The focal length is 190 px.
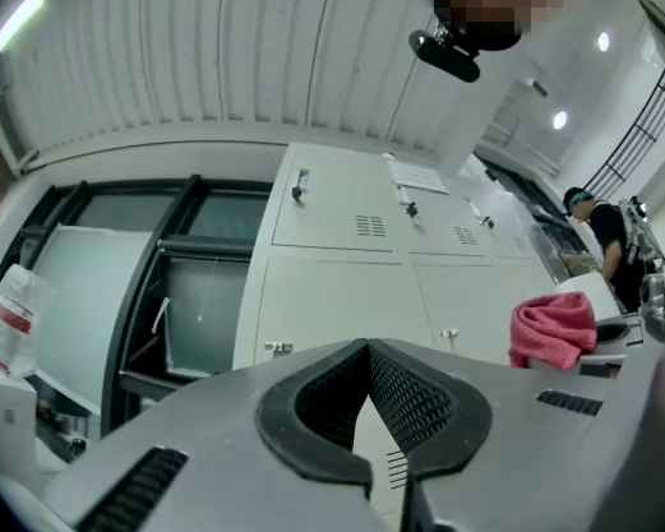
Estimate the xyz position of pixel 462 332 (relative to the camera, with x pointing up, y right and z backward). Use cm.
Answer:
(-13.4, 24.4, -31.5)

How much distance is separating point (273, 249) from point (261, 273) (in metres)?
0.055

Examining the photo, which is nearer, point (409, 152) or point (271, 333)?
point (271, 333)

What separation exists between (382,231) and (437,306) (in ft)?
0.660

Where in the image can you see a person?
(606,239)

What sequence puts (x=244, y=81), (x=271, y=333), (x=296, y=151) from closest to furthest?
(x=271, y=333), (x=296, y=151), (x=244, y=81)

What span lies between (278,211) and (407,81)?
1.550m

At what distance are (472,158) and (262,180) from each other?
2712 mm

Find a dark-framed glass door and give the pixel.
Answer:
(115, 290)

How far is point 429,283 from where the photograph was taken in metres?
0.364

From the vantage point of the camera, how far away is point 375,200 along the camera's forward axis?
0.478 meters

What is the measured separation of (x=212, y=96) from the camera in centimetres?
110.8

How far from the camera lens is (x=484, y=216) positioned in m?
0.533

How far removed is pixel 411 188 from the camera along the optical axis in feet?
1.774

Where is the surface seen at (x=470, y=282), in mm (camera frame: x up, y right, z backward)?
(-45, 313, -378)

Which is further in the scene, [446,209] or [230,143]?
[230,143]

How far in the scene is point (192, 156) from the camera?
50.49 inches

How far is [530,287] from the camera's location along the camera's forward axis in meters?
0.392

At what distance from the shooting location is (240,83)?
1.055m
